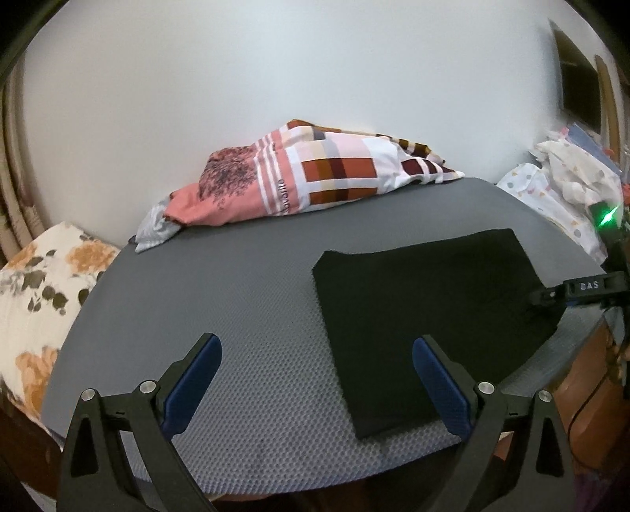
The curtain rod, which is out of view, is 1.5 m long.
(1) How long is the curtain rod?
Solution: The curtain rod is 1.5 m long.
(2) What's the camera depth reading for the grey mat seen at 221,299? (Unit: mm) Roughly is fine.
Solution: 342 mm
(3) Between the point seen at 429,311 and the grey mat seen at 221,299, what's the distance? (Unit: mm) Roughly is fine.
Solution: 286 mm
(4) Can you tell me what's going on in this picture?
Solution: A two-fingered gripper with blue pads is held over a grey padded surface with a black cloth laid on it, while a patterned cloth lies bunched along the wall behind.
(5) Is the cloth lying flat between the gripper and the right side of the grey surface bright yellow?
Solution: No, that cloth is black.
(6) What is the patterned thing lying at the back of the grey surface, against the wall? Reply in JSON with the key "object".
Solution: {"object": "bunched-up multicoloured cloth"}
